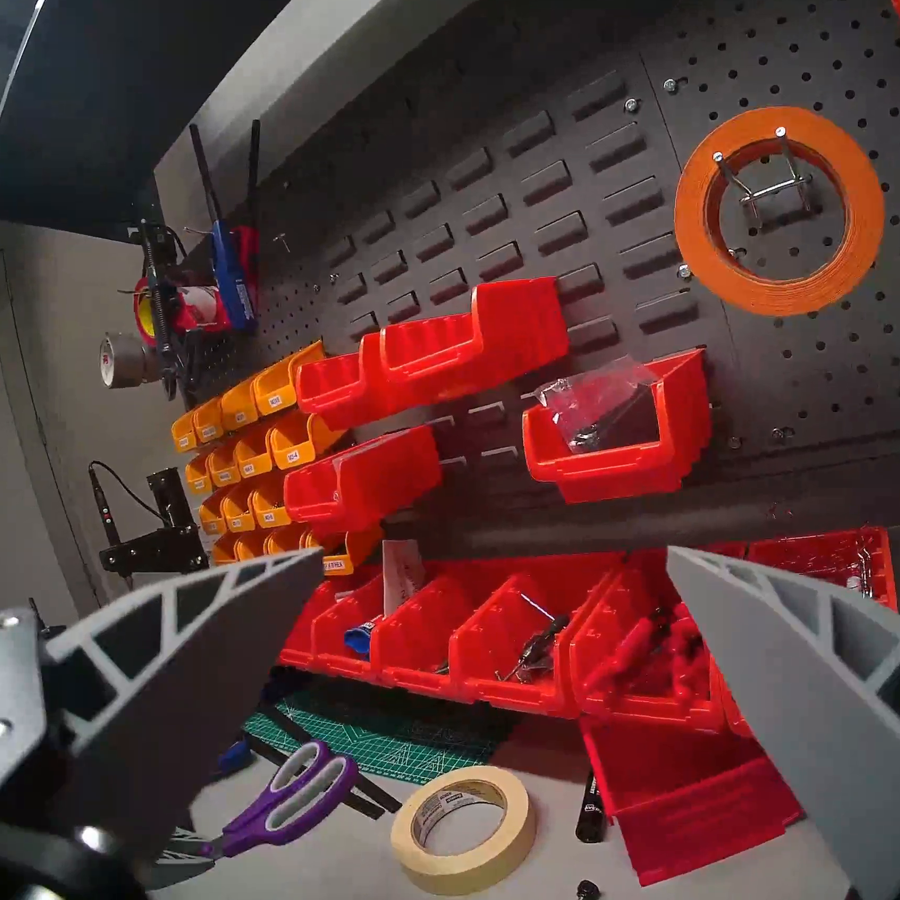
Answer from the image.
(1) Determine whether the wide orange tape roll at [745, 137] is wider than 10 inches.
A. Yes
B. No
Solution: B. No
(2) Along the viewing direction, how far away is the pegboard at [525, 144]?
A. 34.0 inches
B. 61.9 inches
C. 112.7 inches
D. 18.7 inches
Solution: D. 18.7 inches
(3) I want to know how far the wide orange tape roll at [745, 137] is from the camera.
A. 15.6 inches
B. 10.4 inches
C. 6.9 inches
Solution: B. 10.4 inches
